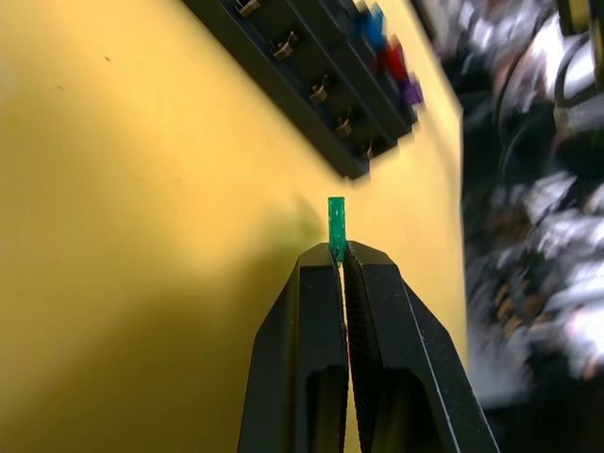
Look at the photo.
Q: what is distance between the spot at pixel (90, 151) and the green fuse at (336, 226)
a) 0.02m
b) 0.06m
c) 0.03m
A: b
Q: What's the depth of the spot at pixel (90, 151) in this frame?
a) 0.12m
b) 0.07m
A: b
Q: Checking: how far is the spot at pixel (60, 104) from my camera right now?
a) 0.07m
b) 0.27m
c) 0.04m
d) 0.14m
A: a
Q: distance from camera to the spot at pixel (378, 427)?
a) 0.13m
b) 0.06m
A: b
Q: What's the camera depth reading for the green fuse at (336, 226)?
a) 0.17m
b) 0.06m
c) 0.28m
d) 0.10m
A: d
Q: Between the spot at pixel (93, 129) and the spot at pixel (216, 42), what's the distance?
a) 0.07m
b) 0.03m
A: a
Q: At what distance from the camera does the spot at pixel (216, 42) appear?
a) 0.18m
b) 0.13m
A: b
